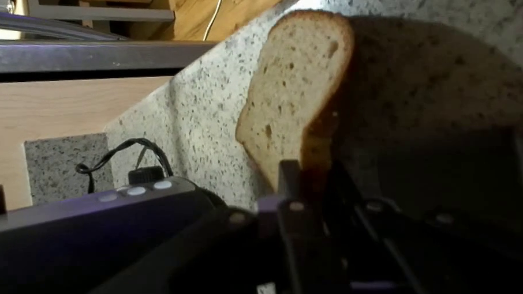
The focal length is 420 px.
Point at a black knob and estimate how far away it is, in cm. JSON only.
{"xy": [146, 174], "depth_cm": 32.2}
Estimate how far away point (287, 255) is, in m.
0.10
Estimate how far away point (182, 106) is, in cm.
34.3
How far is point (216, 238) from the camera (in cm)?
11.0
